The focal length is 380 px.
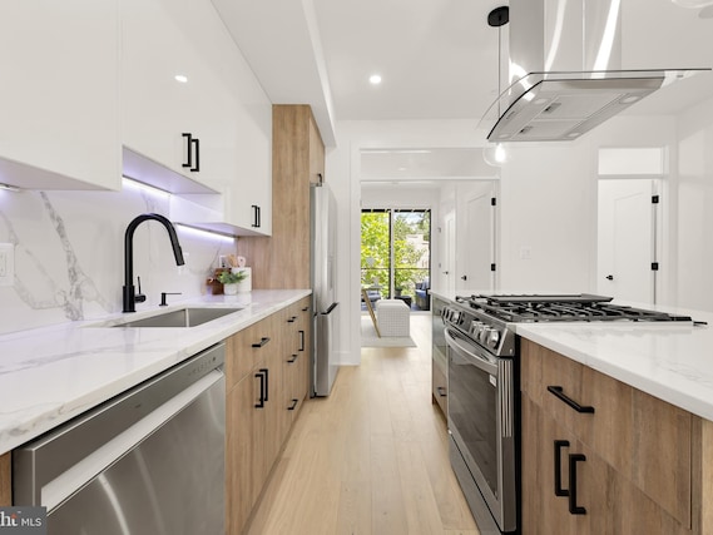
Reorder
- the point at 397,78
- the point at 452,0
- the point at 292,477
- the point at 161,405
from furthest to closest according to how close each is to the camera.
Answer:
the point at 397,78
the point at 452,0
the point at 292,477
the point at 161,405

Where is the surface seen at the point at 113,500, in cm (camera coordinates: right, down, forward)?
(-45, 43, 70)

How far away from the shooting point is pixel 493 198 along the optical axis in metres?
4.42

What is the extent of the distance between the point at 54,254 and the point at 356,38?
2.39 metres

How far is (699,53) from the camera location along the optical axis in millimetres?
2971

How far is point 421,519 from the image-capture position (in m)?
1.64

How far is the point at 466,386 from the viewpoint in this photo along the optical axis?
1792 millimetres

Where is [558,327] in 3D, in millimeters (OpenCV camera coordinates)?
(639, 190, 1188)

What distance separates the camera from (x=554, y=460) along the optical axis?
41.8 inches

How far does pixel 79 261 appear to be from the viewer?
4.63 ft

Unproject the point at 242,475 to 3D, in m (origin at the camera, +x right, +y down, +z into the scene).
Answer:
(-0.43, 0.78, 1.42)

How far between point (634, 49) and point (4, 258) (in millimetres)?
3988

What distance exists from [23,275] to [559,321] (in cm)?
174

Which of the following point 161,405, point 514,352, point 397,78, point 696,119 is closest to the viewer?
point 161,405

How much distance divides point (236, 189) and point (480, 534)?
2.09 meters

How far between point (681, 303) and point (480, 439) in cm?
403

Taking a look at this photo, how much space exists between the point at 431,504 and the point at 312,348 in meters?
1.60

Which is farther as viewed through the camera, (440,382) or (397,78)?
(397,78)

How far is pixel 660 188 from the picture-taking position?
4286 millimetres

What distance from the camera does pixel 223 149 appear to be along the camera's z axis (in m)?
2.07

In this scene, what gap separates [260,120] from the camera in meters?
2.79

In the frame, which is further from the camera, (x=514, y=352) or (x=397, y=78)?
(x=397, y=78)
